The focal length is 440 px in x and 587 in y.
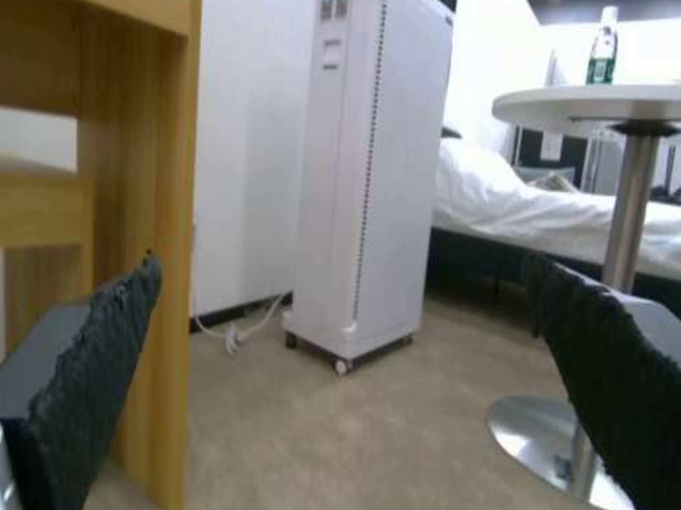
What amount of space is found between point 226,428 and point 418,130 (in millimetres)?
976

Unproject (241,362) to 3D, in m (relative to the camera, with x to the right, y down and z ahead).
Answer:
(-0.330, 0.265, 1.431)

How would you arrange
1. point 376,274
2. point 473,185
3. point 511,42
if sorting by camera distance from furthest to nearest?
point 511,42 → point 473,185 → point 376,274

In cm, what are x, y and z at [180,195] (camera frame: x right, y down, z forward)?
(-26.8, -7.5, 71.9)

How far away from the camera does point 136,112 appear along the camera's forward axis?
0.77 meters

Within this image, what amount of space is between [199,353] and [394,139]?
83.3 cm

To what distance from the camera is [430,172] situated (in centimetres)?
167.1

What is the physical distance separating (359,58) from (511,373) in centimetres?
102.2

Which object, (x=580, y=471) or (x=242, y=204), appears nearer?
(x=580, y=471)

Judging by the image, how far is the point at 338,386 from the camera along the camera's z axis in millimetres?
1373

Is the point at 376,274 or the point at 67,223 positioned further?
the point at 376,274

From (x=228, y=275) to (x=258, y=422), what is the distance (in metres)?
0.66

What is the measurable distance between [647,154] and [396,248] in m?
0.73

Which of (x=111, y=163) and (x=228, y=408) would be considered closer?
(x=111, y=163)

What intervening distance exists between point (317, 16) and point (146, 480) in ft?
3.67

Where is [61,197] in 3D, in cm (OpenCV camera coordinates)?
(-46.6, -7.3, 70.1)

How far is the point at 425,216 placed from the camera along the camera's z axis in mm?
1689

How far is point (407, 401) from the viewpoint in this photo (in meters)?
1.35

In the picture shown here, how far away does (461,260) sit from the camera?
2.36 metres

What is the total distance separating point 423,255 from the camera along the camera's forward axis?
1728 millimetres

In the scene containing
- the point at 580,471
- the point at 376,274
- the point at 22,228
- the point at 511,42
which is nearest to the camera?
the point at 22,228

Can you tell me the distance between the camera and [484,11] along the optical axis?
3.44 m

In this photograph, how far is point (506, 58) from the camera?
13.087ft
